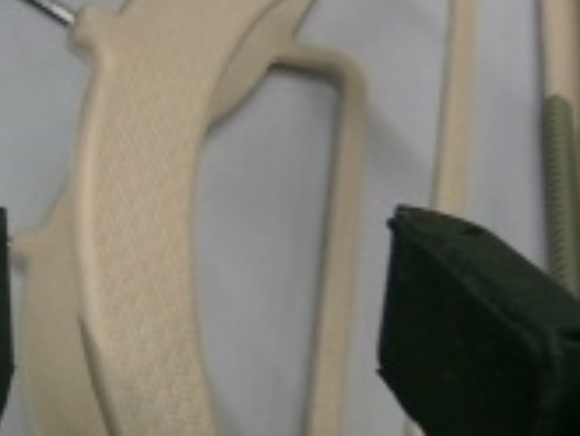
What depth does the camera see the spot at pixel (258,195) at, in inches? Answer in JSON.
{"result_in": 7}
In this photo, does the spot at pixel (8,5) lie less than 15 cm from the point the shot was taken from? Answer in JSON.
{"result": false}
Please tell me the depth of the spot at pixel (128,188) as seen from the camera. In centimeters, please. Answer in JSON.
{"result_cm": 10}
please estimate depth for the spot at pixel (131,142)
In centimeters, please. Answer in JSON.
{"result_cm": 10}
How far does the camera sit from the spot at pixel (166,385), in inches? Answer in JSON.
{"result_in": 4}
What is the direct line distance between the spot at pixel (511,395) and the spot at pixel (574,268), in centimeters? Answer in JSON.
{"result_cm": 11}
